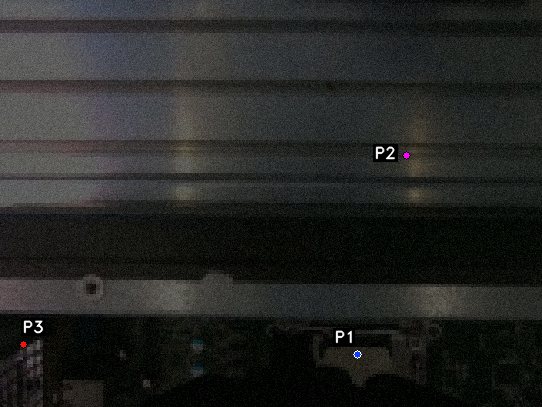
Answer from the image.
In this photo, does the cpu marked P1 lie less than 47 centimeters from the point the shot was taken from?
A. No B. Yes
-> B. Yes
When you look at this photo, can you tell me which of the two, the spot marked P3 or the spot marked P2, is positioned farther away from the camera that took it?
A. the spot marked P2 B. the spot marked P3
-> A. the spot marked P2
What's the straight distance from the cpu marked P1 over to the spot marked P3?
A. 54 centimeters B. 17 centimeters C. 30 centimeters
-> B. 17 centimeters
